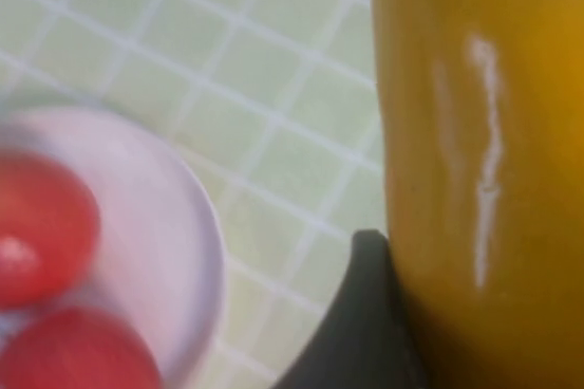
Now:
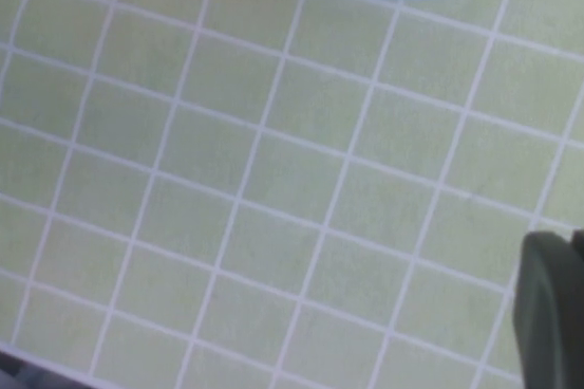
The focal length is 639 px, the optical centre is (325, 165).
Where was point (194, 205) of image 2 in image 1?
out of view
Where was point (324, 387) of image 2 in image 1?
out of view
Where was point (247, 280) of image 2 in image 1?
out of view
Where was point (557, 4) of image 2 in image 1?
out of view
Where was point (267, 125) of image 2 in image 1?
out of view
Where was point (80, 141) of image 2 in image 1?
out of view
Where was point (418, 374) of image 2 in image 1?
out of view
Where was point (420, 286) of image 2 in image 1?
out of view
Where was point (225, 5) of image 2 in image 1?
out of view
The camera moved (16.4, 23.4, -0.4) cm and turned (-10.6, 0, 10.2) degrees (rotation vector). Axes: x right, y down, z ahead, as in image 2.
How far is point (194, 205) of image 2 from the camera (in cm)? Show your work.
In image 1: out of view, so can't triangulate
Depth by eye ≈ 35.4 cm
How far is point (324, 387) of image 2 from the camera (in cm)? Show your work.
In image 1: out of view, so can't triangulate
Depth by eye ≈ 34.7 cm
